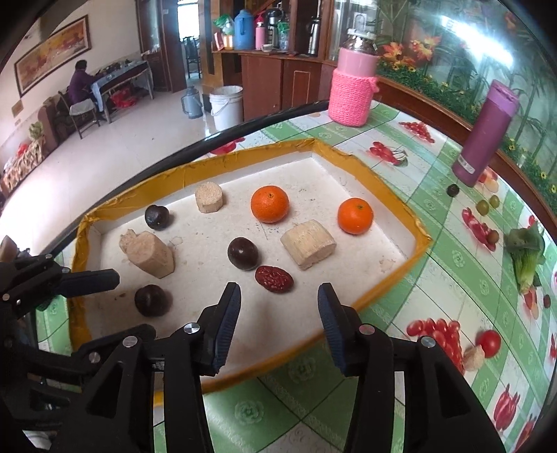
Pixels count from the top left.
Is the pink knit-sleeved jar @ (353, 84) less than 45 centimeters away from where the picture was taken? yes
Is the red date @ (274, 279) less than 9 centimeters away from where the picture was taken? no
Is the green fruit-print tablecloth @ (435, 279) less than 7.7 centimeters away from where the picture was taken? no
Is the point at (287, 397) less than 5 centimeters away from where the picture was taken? no
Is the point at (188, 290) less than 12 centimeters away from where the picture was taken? no
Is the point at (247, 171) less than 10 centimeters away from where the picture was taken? no
